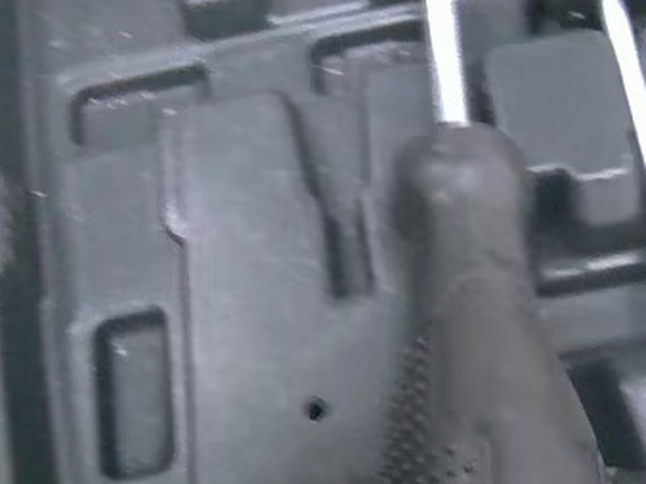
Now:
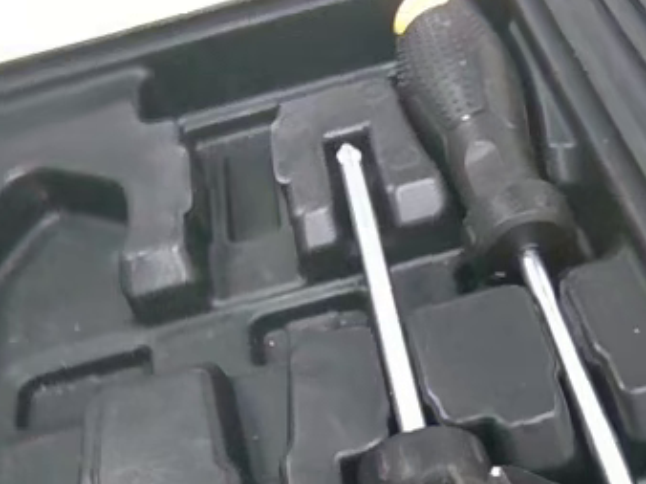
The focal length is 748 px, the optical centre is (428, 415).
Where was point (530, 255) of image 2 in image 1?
out of view
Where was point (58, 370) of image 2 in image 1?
[108, 82]
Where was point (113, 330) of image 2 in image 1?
[165, 41]
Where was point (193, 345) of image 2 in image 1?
[251, 66]
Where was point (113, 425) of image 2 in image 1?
[189, 148]
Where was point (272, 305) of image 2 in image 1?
[331, 27]
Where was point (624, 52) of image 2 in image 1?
out of view
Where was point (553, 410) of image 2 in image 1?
[621, 166]
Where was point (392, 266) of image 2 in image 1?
out of view
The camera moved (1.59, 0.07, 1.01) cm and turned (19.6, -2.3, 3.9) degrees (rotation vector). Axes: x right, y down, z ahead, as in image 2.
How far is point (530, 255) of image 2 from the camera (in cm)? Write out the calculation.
Same point in image 1: out of view, so can't triangulate
Estimated depth ≈ 13.3 cm
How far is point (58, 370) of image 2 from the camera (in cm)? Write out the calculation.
Same point in image 1: (108, 82)
Lens distortion: small
With the camera's turn undone = (108, 82) rotated by (-19.6, 2.3, -3.9) degrees = (155, 379)
Parallax in x = 155 - 58 = 97 px
Pixels from centre = 155 - 428 = -273 px
Depth = (focal length · move right - pixels from centre · move ahead) / parallax = (748 · 1.59 - (-273) · 1.01) / 97 = (1189.32 - (-275.73)) / 97 = 1465.05 / 97 = 15.1 cm
